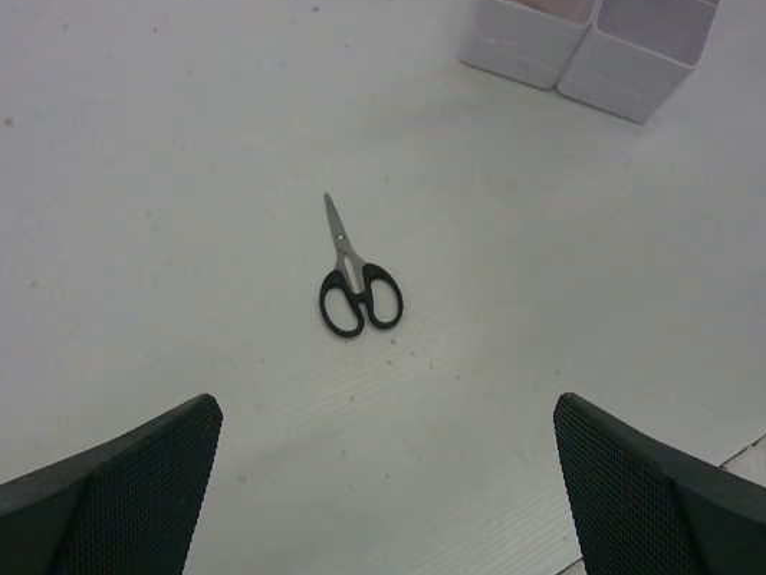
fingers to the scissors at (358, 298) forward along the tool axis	207 mm
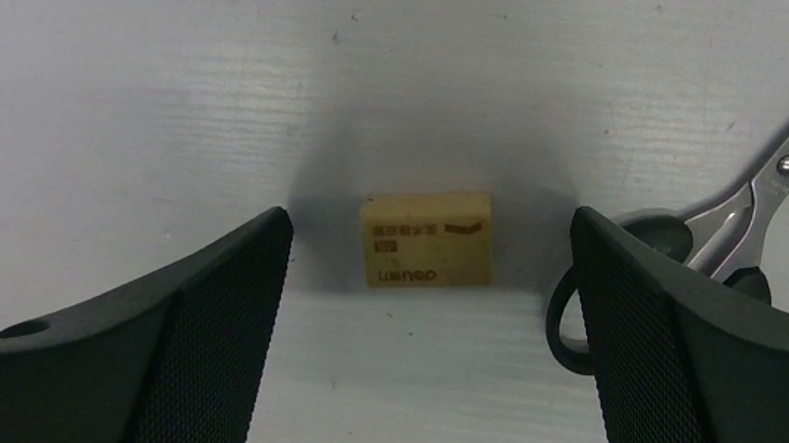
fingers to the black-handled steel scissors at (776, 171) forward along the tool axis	11 mm
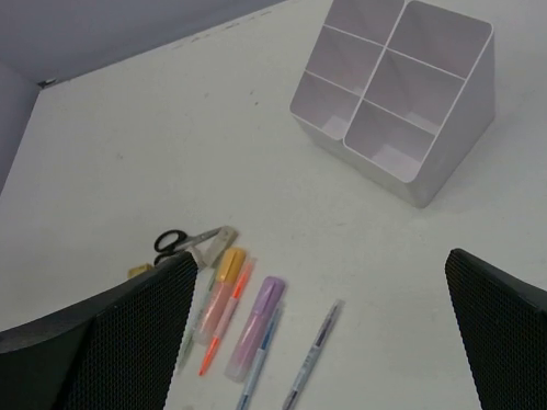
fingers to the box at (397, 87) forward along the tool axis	313 mm
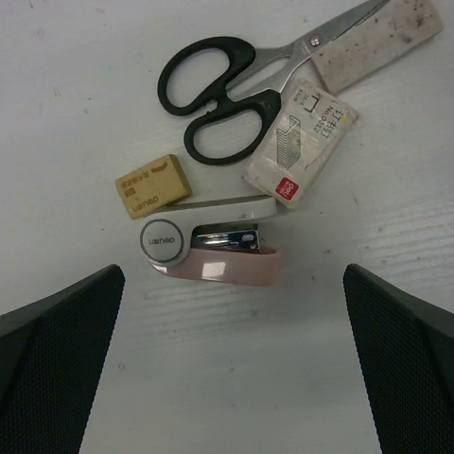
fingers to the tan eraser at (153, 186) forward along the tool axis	55 mm
